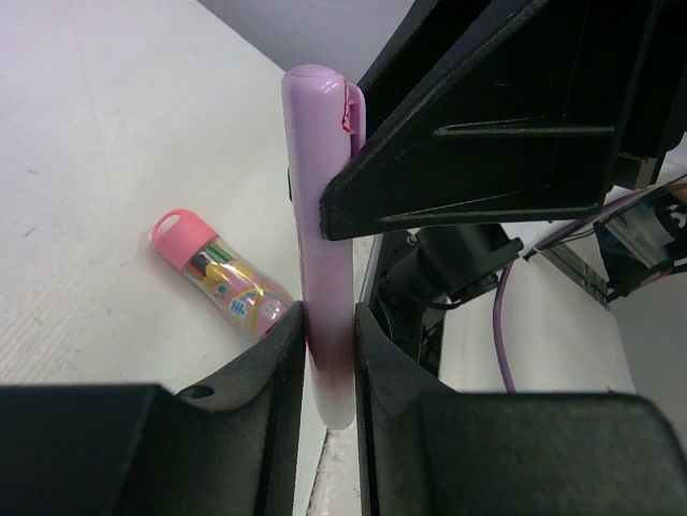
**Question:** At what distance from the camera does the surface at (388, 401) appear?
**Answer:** It's roughly 6.5 cm from the lens.

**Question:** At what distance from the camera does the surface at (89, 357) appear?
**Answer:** It's roughly 27.8 cm from the lens.

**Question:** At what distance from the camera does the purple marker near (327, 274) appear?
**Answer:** It's roughly 11.6 cm from the lens.

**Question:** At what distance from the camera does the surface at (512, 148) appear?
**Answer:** It's roughly 11.3 cm from the lens.

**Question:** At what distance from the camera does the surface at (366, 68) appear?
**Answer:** It's roughly 60.4 cm from the lens.

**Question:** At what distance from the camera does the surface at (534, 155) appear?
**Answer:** It's roughly 11.7 cm from the lens.

